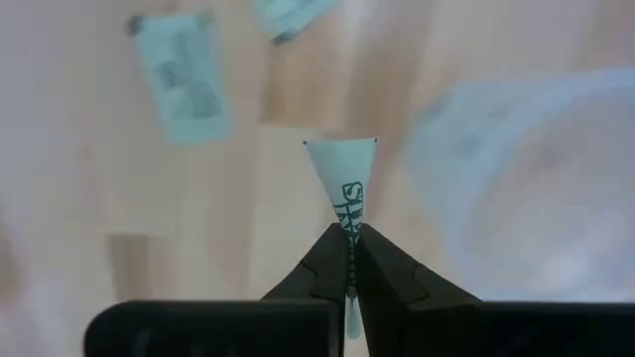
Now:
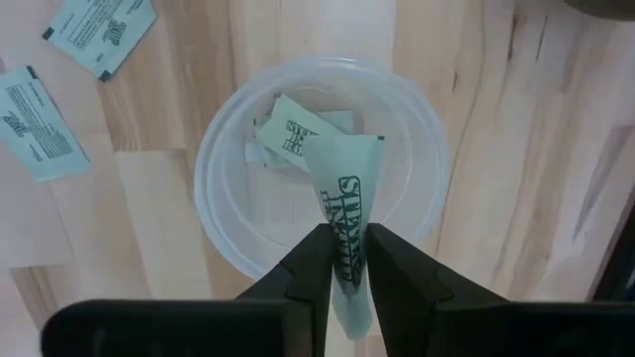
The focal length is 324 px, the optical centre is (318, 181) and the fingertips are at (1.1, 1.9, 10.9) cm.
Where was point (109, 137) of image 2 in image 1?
[259, 105]
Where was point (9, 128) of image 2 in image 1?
[160, 77]
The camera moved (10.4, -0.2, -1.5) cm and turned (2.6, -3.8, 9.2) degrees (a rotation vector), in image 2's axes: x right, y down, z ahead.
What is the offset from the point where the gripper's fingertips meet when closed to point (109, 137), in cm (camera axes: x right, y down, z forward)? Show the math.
Match in image 1: (259, 105)
Lens distortion: small
With the camera's turn undone = (259, 105) rotated by (-2.6, 3.8, -9.2) degrees = (271, 129)
Shift in x = 271 - 109 = 162 px
Pixels from centre = 271 - 318 = -47 px
Depth = (focal length · move right - pixels from centre · move ahead) / shift = (324 · 10.4 - (-47) · (-1.5)) / 162 = (3369.6 - 70.5) / 162 = 3299.1 / 162 = 20.4 cm
Right of the camera ≈ -13.4 cm
Down from the camera ≈ -2.8 cm
Offset = (right, down, depth) - fingertips = (-13.4, -2.8, 20.4) - (1.1, 1.9, 10.9) = (-14.5, -4.7, 9.5) cm
Would closing now pinch that exact spot? no
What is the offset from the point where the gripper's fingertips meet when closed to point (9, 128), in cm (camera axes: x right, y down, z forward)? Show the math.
Match in image 1: (160, 77)
Lens distortion: small
With the camera's turn undone = (160, 77) rotated by (-2.6, 3.8, -9.2) degrees = (175, 119)
Shift in x = 175 - 9 = 166 px
Pixels from centre = 175 - 318 = -143 px
Depth = (focal length · move right - pixels from centre · move ahead) / shift = (324 · 10.4 - (-143) · (-1.5)) / 166 = (3369.6 - 214.5) / 166 = 3155.1 / 166 = 19.0 cm
Right of the camera ≈ -18.4 cm
Down from the camera ≈ -3.1 cm
Offset = (right, down, depth) - fingertips = (-18.4, -3.1, 19.0) - (1.1, 1.9, 10.9) = (-19.5, -5.0, 8.1) cm
Would closing now pinch that exact spot? no
